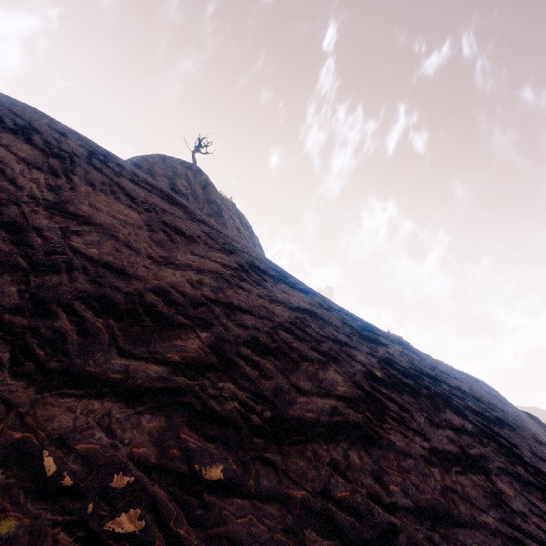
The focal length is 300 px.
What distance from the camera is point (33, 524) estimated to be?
2.12m

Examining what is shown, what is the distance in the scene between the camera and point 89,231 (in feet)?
23.4

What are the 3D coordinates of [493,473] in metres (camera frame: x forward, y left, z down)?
(5.38, -3.96, 3.63)

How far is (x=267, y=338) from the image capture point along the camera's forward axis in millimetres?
6447

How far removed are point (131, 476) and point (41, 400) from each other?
1.39m

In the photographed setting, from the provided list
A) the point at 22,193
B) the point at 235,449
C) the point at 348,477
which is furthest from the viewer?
the point at 22,193

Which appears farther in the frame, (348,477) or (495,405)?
(495,405)

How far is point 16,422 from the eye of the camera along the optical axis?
9.32ft

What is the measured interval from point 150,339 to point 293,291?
18.5 ft

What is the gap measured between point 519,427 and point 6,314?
11.7m

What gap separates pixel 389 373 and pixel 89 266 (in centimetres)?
729

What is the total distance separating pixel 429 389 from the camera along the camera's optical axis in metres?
7.56

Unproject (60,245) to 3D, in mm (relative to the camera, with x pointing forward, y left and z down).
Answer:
(6114, 4458, -564)

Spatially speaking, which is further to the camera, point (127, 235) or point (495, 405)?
point (495, 405)

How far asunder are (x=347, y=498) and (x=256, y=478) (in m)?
1.20

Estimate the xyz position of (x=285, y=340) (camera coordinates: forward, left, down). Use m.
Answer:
(6.66, -0.27, 1.53)

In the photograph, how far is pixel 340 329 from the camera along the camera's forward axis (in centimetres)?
872

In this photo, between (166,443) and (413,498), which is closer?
(166,443)

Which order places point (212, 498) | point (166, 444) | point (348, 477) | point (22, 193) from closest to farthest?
1. point (212, 498)
2. point (166, 444)
3. point (348, 477)
4. point (22, 193)

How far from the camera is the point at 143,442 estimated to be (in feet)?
10.7

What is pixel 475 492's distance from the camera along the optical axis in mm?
4705

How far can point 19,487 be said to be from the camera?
231 centimetres

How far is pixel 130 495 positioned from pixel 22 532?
2.64 ft
